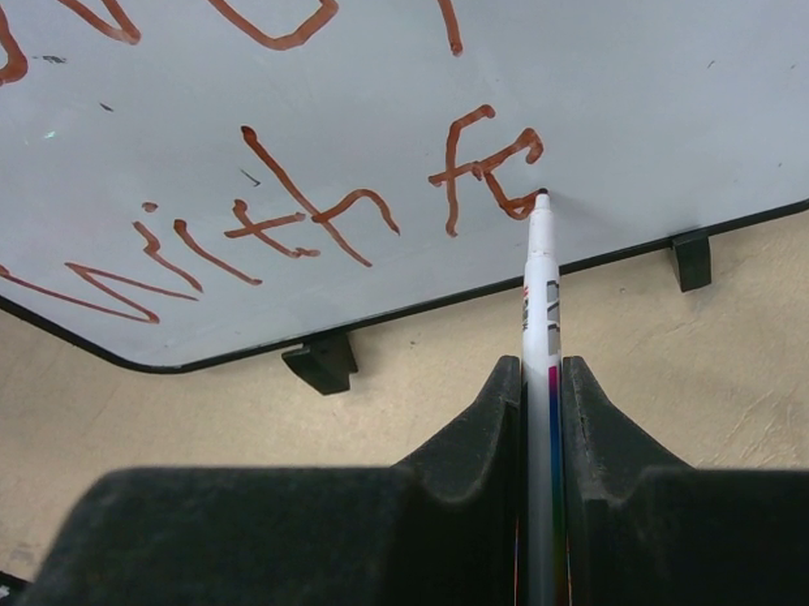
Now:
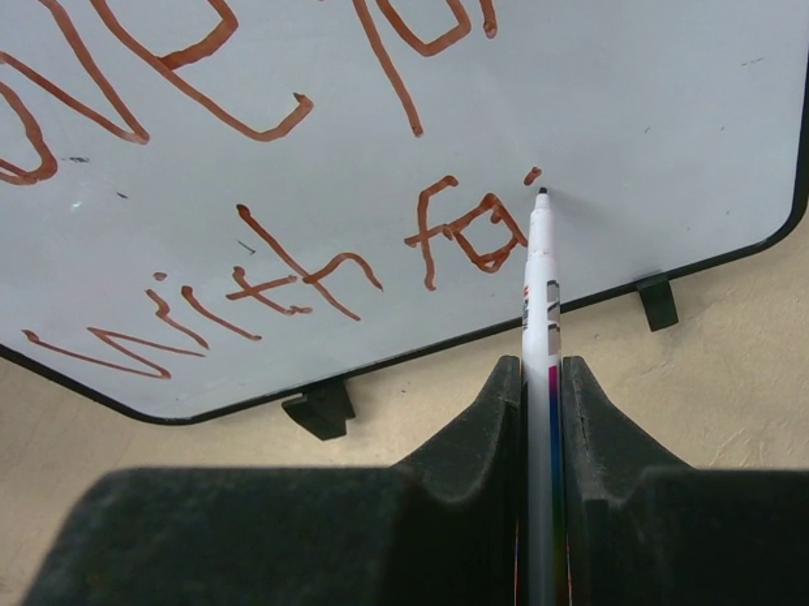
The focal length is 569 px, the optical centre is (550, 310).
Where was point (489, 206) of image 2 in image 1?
[526, 143]
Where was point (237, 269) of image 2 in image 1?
[239, 202]
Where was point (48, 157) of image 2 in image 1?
[17, 53]
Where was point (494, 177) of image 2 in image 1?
[537, 110]
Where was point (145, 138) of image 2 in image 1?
[135, 37]
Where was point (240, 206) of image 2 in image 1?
[245, 128]
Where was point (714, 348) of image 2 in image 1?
[745, 307]
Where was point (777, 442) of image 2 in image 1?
[805, 406]
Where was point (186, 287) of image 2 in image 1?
[180, 221]
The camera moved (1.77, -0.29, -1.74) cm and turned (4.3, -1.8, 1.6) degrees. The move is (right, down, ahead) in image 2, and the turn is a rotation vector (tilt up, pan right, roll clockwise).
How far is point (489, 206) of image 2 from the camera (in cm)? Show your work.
Match in image 1: (526, 143)
Lens distortion: small
With the camera's turn undone = (526, 143) rotated by (-4.3, 1.8, -1.6) degrees = (540, 189)
Parallax in x = 540 − 489 = 51 px
Pixels from centre = 540 − 550 = -10 px
Depth = (focal length × move right − pixels from centre × move ahead) ÷ parallax = (569 × 1.77 − (-10) × (-1.74)) ÷ 51 = (1007.13 − 17.4) ÷ 51 = 989.73 ÷ 51 = 19.4 cm
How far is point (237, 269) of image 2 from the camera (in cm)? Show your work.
Match in image 1: (239, 202)
Lens distortion: small
With the camera's turn undone = (239, 202) rotated by (-4.3, 1.8, -1.6) degrees = (263, 255)
Parallax in x = 263 − 237 = 26 px
Pixels from centre = 263 − 550 = -287 px
Depth = (focal length × move right − pixels from centre × move ahead) ÷ parallax = (569 × 1.77 − (-287) × (-1.74)) ÷ 26 = (1007.13 − 499.38) ÷ 26 = 507.75 ÷ 26 = 19.5 cm
